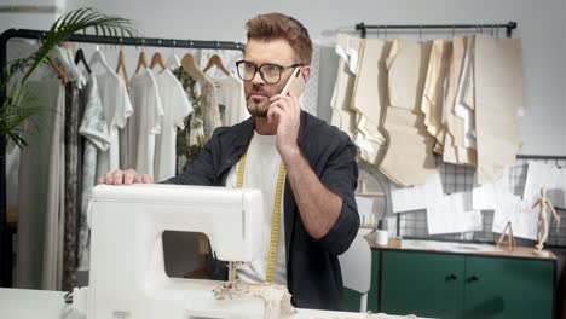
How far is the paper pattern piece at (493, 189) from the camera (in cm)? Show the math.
Endpoints: (509, 169), (473, 209)
Physical size ≈ 32.5 cm
Size in pixels = √((509 − 473)² + (209 − 169)²) = 54 px
Focal length ≈ 520 px
Depth = focal length × physical size ÷ size in pixels = 520 × 32.5 ÷ 54 = 313.0 cm
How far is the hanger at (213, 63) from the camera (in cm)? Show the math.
Endpoints: (202, 71), (228, 71)
Physical size ≈ 14.5 cm
Size in pixels = 228 − 202 = 26 px
Depth = focal length × physical size ÷ size in pixels = 520 × 14.5 ÷ 26 = 290.0 cm
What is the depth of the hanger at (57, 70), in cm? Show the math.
Endpoints: (48, 56), (67, 82)
Physical size ≈ 16.1 cm
Size in pixels = √((67 − 48)² + (82 − 56)²) = 32 px
Depth = focal length × physical size ÷ size in pixels = 520 × 16.1 ÷ 32 = 261.6 cm
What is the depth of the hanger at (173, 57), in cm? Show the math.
Endpoints: (174, 39), (172, 70)
Physical size ≈ 17.4 cm
Size in pixels = √((174 − 172)² + (70 − 39)²) = 31 px
Depth = focal length × physical size ÷ size in pixels = 520 × 17.4 ÷ 31 = 291.9 cm
